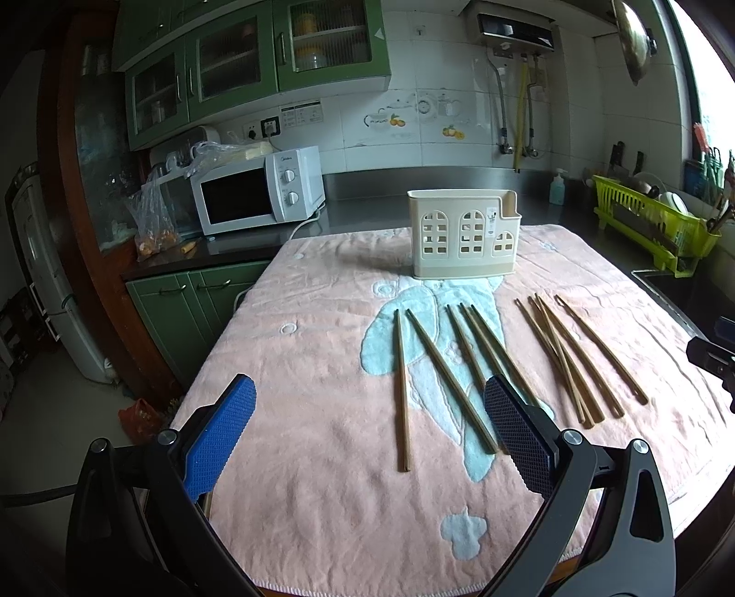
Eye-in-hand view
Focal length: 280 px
Question: Of the point at [361, 128] and the point at [268, 278], which one is farther from the camera?
Answer: point at [361, 128]

Question: Depth estimate for the point at [210, 272], please. [millimeters]
Answer: 808

Question: Camera distance of the point at [448, 88] (millimeters)?
Answer: 931

Question: how far between the point at [361, 128] and the point at [350, 352]
[millimeters]
Answer: 1050

Question: Find out if the point at [350, 352] is farther than 100 mm from the camera
(yes/no)
Answer: yes

